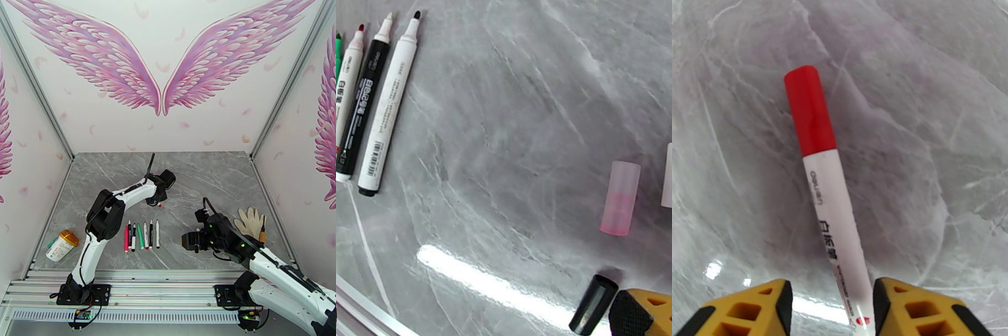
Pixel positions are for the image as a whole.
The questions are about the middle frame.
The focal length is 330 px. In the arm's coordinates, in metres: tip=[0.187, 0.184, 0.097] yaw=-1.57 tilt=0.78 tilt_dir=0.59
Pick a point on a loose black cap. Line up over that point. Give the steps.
Loose black cap: at (593, 305)
Going straight down, the gripper lands at: (556, 260)
Error right in the image ≈ 0.024 m
Error up in the image ≈ -0.021 m
Image right, in the arm's axes = (cos(yaw), sin(yaw)) = (cos(-1.57), sin(-1.57)) = (0.001, -1.000)
Image up, in the arm's axes = (-sin(yaw), cos(yaw)) = (1.000, 0.001)
Move = error right × image right + error up × image up = 0.024 × (0.001, -1.000) + (-0.021) × (1.000, 0.001) = (-0.021, -0.024) m
Target = tip + move = (0.187, 0.184) + (-0.021, -0.024) = (0.166, 0.160) m
Distance to move = √((-0.021)² + (-0.024)²) = 0.032 m
Lined up already (within 0.02 m)? 0.032 ≥ 0.02, so no
